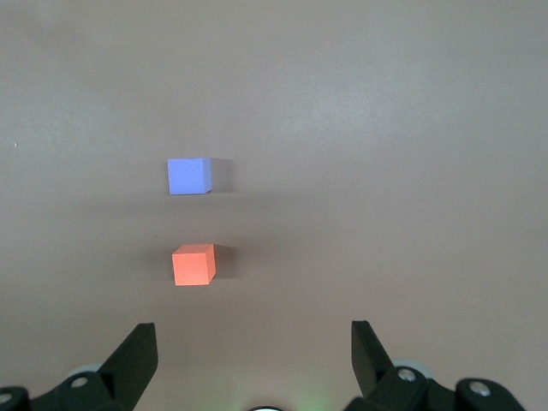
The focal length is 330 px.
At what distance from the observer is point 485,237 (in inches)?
24.65

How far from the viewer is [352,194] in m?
0.622

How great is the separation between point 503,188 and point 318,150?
1.144ft

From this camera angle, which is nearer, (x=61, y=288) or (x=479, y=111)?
(x=479, y=111)

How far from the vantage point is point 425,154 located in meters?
0.603

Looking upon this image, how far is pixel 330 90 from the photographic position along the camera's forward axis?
0.589m

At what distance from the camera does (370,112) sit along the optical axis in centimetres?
59.3

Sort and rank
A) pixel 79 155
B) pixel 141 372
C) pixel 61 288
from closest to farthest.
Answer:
pixel 141 372, pixel 79 155, pixel 61 288

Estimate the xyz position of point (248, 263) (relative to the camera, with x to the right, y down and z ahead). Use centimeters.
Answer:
(-5.4, 11.1, 65.6)

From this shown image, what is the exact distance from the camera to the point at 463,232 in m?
0.626

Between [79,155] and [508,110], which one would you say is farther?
[79,155]

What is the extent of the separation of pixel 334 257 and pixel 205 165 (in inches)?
11.76

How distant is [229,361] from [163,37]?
0.648 metres

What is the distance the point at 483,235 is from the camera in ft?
2.052

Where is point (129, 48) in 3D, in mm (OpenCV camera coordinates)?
(-263, -285, 590)

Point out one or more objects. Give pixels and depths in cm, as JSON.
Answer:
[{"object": "orange block", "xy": [194, 263], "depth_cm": 59.6}]

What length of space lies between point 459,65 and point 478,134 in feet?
0.415

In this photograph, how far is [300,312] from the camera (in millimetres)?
670
